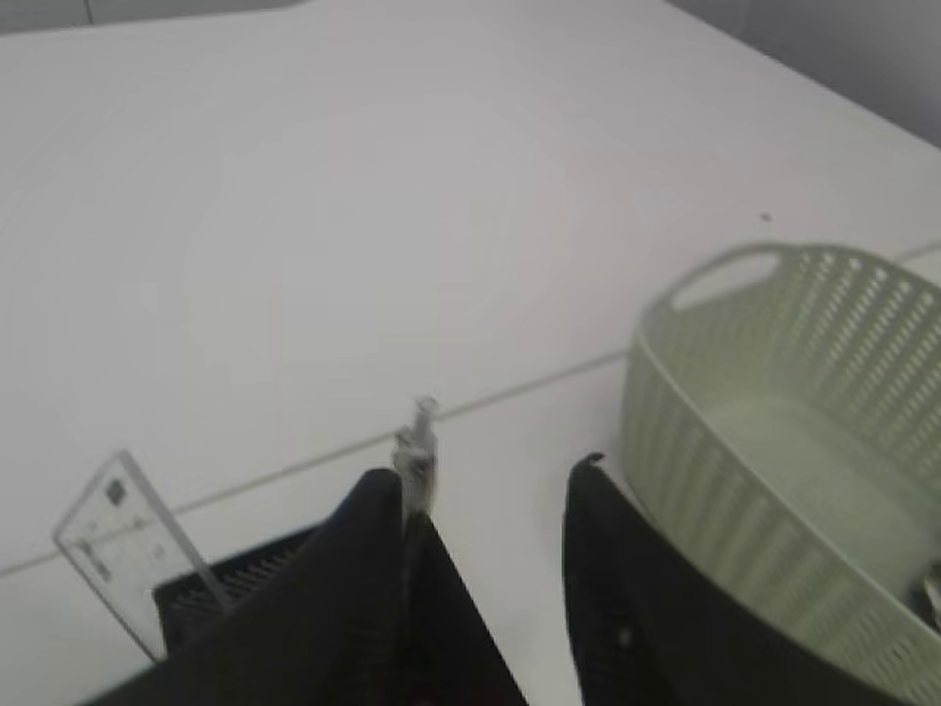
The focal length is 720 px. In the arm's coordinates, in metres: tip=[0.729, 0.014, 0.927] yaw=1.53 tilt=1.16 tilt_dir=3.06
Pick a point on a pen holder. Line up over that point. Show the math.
Pen holder: pixel (249, 568)
Spot straight below the gripper: (454, 683)
Error right in the image ≈ -0.053 m
Error up in the image ≈ 0.026 m
Image right, in the arm's axes = (cos(yaw), sin(yaw)) = (cos(1.53), sin(1.53)) = (0.041, 0.999)
Image up, in the arm's axes = (-sin(yaw), cos(yaw)) = (-0.999, 0.041)
Move = error right * image right + error up * image up = -0.053 * (0.041, 0.999) + 0.026 * (-0.999, 0.041) = (-0.028, -0.052) m
New position = tip + move = (0.729, 0.014) + (-0.028, -0.052) = (0.701, -0.038) m
Length of the move = sqrt((-0.028)^2 + (-0.052)^2) = 0.059 m
Lined up before the move (within 0.02 m)? 0.059 >= 0.02, so no
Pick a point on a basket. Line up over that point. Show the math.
Basket: pixel (766, 425)
Spot straight below the gripper: (454, 683)
Error right in the image ≈ 0.165 m
Error up in the image ≈ 0.171 m
Image right, in the arm's axes = (cos(yaw), sin(yaw)) = (cos(1.53), sin(1.53)) = (0.041, 0.999)
Image up, in the arm's axes = (-sin(yaw), cos(yaw)) = (-0.999, 0.041)
Move = error right * image right + error up * image up = 0.165 * (0.041, 0.999) + 0.171 * (-0.999, 0.041) = (-0.164, 0.172) m
New position = tip + move = (0.729, 0.014) + (-0.164, 0.172) = (0.565, 0.186) m
Length of the move = sqrt((-0.164)^2 + 0.172^2) = 0.238 m
Lined up before the move (within 0.02 m)? 0.238 >= 0.02, so no
